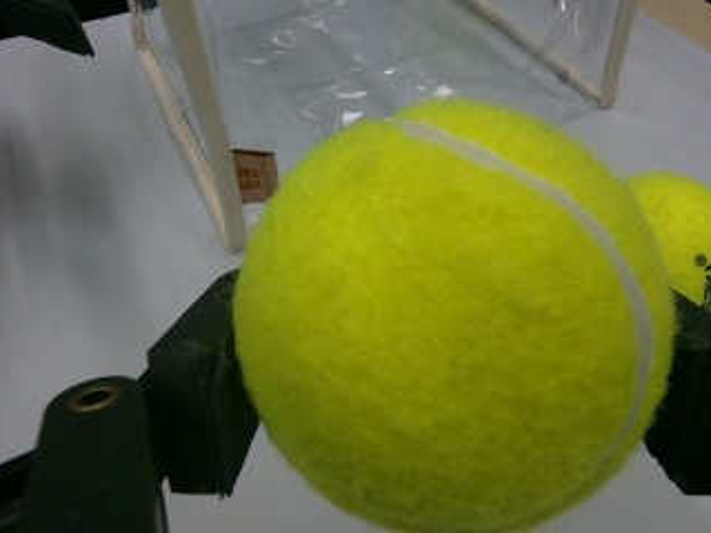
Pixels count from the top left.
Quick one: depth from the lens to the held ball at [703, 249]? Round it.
16 centimetres
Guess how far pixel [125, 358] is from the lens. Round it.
22 centimetres
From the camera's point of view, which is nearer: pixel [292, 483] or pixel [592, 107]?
pixel [292, 483]
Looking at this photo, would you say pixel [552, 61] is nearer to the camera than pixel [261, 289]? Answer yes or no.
no
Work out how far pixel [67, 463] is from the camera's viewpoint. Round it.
6 centimetres
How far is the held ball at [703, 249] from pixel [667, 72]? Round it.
22 centimetres
